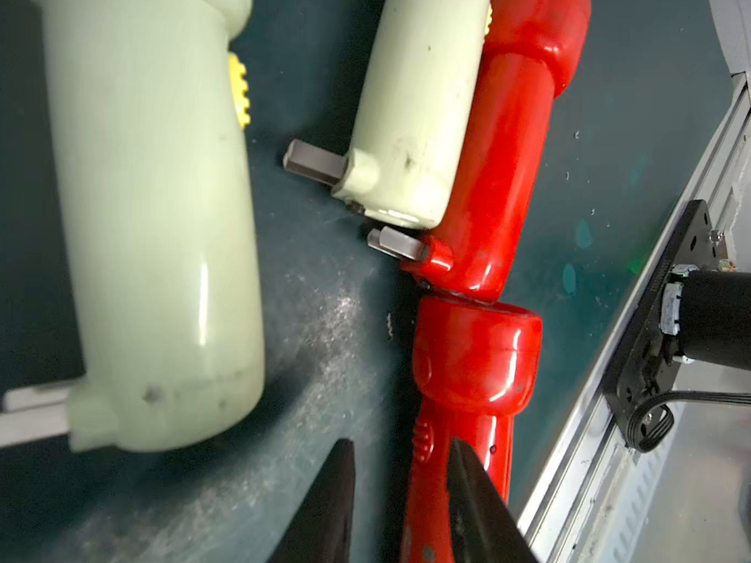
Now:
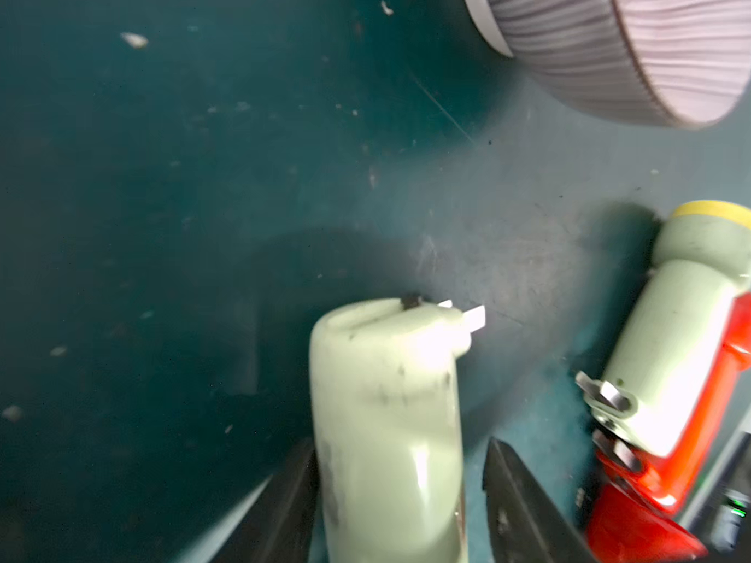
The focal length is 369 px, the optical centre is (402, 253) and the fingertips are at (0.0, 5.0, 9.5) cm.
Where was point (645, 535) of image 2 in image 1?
[454, 335]
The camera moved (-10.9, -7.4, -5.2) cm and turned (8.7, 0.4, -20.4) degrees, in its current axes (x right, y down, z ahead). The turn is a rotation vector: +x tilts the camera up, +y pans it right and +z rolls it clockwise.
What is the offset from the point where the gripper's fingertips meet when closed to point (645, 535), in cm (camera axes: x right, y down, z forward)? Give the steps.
In image 1: (454, 335)
Lens distortion: small
Corrected for the turn = (454, 335) rotated by (-8.7, -0.4, 20.4) degrees = (410, 409)
Shift in x = 410 − 645 = -235 px
Pixels from centre = 410 − 402 = 8 px
Depth = (focal length × move right − pixels from centre × move ahead) ÷ shift = (369 × (-10.9) − 8 × (-5.2)) ÷ (-235) = (-4022.1 − (-41.6)) ÷ (-235) = -3980.5 ÷ (-235) = 16.9 cm
Right of the camera ≈ 11.2 cm
Down from the camera ≈ 12.2 cm
Offset = (right, down, depth) − fingertips = (11.2, 12.2, 16.9) − (0.0, 5.0, 9.5) = (11.2, 7.2, 7.4) cm
Between the fingers? no
